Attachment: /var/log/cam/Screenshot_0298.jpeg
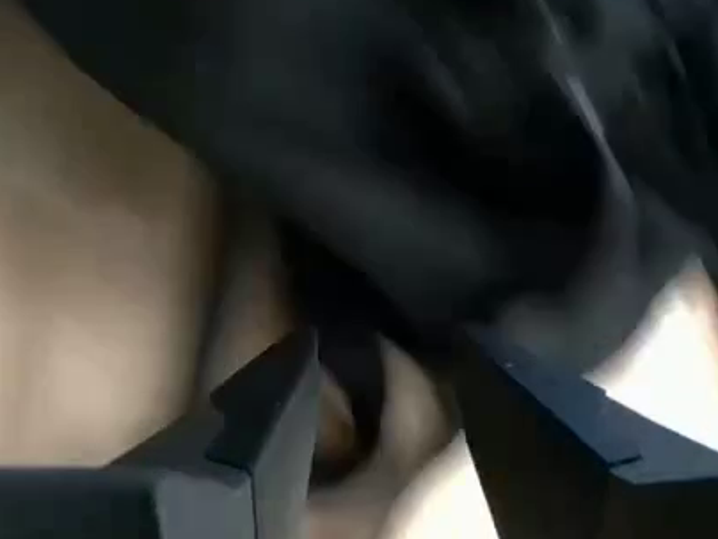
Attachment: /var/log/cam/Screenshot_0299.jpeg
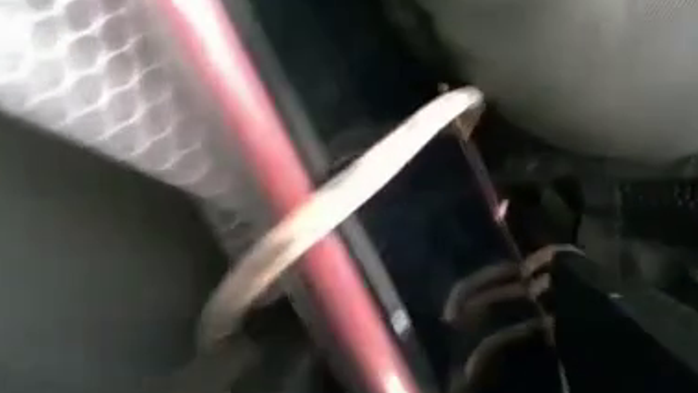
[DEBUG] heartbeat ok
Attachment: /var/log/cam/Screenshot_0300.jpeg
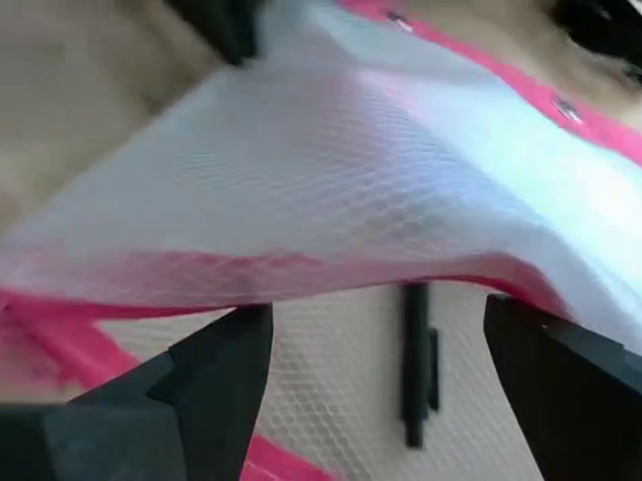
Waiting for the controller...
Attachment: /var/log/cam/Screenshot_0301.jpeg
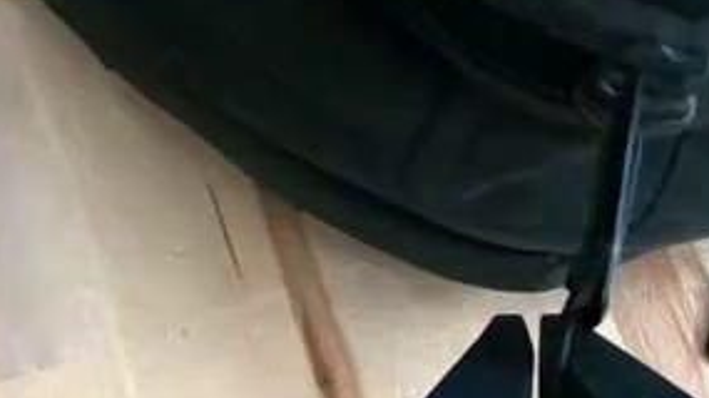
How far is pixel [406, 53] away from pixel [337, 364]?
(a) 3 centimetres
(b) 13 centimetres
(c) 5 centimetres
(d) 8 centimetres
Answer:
d
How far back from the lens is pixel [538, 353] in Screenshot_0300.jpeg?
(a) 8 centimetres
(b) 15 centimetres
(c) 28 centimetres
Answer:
a
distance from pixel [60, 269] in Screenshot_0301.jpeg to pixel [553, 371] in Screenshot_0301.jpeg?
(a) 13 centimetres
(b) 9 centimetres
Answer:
a
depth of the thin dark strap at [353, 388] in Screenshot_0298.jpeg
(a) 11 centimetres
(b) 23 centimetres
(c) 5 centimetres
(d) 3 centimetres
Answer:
b
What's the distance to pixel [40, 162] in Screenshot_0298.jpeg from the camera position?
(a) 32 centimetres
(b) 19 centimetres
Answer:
b
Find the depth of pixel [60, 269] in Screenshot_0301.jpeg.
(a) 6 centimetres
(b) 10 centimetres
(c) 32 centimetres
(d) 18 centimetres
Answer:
d
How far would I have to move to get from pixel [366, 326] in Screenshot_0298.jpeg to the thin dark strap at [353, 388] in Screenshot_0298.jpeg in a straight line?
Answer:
3 centimetres
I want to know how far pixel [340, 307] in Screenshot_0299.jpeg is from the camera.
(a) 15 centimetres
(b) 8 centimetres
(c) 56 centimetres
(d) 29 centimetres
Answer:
b
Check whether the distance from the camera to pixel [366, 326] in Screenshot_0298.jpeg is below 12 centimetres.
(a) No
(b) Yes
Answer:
a
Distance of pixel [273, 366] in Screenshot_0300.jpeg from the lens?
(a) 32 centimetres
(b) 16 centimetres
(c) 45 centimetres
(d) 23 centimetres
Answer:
b
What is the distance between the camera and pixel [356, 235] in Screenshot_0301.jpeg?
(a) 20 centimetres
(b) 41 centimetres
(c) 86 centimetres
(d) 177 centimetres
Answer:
a
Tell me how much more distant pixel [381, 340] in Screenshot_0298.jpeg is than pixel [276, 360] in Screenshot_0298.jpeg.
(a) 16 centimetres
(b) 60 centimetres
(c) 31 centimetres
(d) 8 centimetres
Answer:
a
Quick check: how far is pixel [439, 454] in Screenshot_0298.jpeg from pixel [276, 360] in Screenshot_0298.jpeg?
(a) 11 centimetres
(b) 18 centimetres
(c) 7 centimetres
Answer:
b
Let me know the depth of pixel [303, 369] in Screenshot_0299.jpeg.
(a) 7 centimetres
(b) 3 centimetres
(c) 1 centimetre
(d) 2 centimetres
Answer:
a
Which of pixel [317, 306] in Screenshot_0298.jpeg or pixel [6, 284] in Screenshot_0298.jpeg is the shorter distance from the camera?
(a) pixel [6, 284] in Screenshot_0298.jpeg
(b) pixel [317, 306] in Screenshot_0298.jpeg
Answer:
a
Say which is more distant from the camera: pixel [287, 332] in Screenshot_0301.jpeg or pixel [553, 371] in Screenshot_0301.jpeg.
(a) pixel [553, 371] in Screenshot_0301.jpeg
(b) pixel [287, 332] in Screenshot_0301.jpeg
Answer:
b
